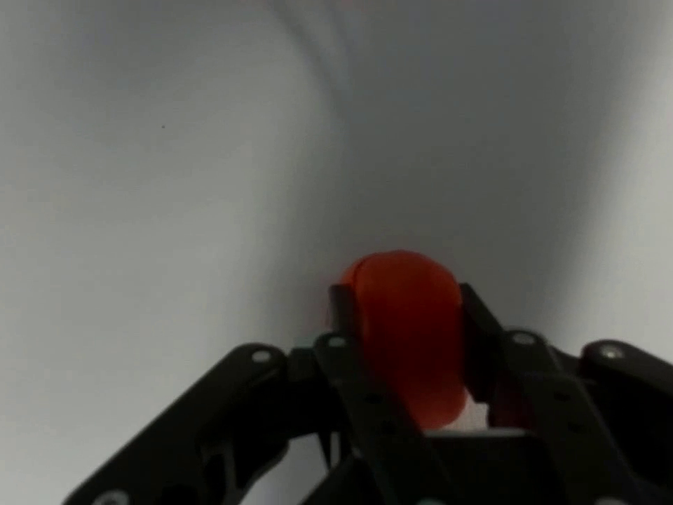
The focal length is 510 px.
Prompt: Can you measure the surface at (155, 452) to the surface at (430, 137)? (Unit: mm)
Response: About 150mm apart.

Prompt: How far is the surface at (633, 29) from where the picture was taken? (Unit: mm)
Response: The depth is 202mm.

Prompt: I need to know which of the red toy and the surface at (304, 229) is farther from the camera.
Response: The surface at (304, 229) is more distant.

